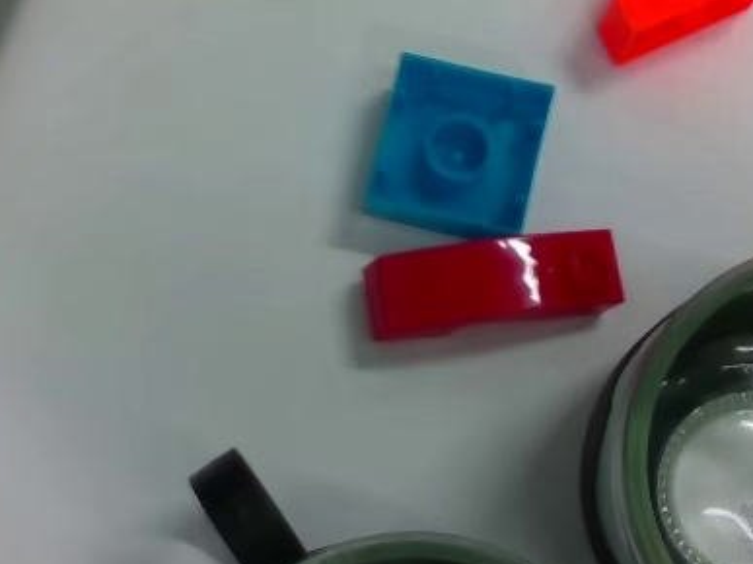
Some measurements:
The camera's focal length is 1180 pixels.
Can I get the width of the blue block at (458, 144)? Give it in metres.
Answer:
0.032 m
